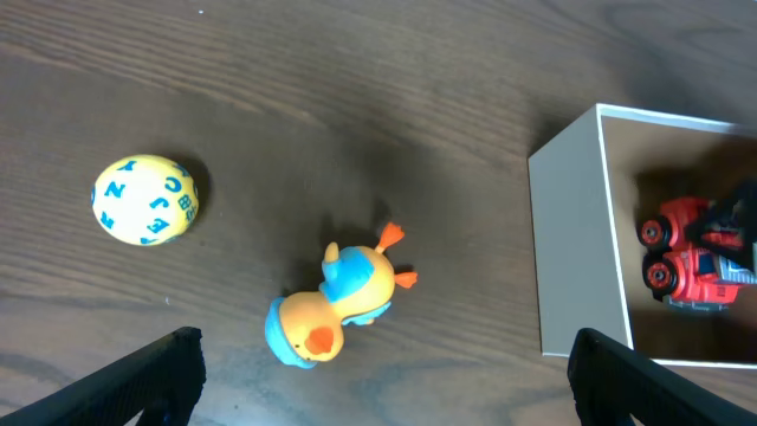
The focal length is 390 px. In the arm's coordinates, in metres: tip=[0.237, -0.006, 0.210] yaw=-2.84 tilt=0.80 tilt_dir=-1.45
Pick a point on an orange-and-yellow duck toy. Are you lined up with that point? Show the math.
Orange-and-yellow duck toy: at (309, 315)
Spot straight below the gripper: (332, 345)
Offset right in the image: about -0.016 m
Offset up in the image: about 0.019 m
Image right, in the arm's axes = (cos(yaw), sin(yaw)) = (cos(-2.84), sin(-2.84)) = (-0.955, -0.297)
Image up, in the arm's axes = (-sin(yaw), cos(yaw)) = (0.297, -0.955)
Move = offset right * image right + offset up * image up = -0.016 * (-0.955, -0.297) + 0.019 * (0.297, -0.955) = (0.021, -0.013) m
Target = tip + move = (0.237, -0.006) + (0.021, -0.013) = (0.258, -0.019) m
Distance to move = sqrt(0.021^2 + (-0.013)^2) = 0.025 m
Lined up (within 0.02 m)? 0.025 >= 0.02, so no
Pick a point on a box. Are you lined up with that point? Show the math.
Box: at (632, 159)
Spot straight below the gripper: (332, 345)
Offset right in the image: about 0.280 m
Offset up in the image: about 0.172 m
Image right, in the arm's axes = (cos(yaw), sin(yaw)) = (cos(-2.84), sin(-2.84)) = (-0.955, -0.297)
Image up, in the arm's axes = (-sin(yaw), cos(yaw)) = (0.297, -0.955)
Move = offset right * image right + offset up * image up = 0.280 * (-0.955, -0.297) + 0.172 * (0.297, -0.955) = (-0.216, -0.247) m
Target = tip + move = (0.237, -0.006) + (-0.216, -0.247) = (0.021, -0.253) m
Distance to move = sqrt((-0.216)^2 + (-0.247)^2) = 0.328 m
Lined up (within 0.02 m)? 0.328 >= 0.02, so no
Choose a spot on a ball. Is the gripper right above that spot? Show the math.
Ball: at (146, 205)
Spot straight below the gripper: (332, 345)
Offset right in the image: about -0.127 m
Offset up in the image: about 0.086 m
Image right, in the arm's axes = (cos(yaw), sin(yaw)) = (cos(-2.84), sin(-2.84)) = (-0.955, -0.297)
Image up, in the arm's axes = (-sin(yaw), cos(yaw)) = (0.297, -0.955)
Move = offset right * image right + offset up * image up = -0.127 * (-0.955, -0.297) + 0.086 * (0.297, -0.955) = (0.147, -0.044) m
Target = tip + move = (0.237, -0.006) + (0.147, -0.044) = (0.384, -0.050) m
Distance to move = sqrt(0.147^2 + (-0.044)^2) = 0.153 m
Lined up (within 0.02 m)? 0.153 >= 0.02, so no
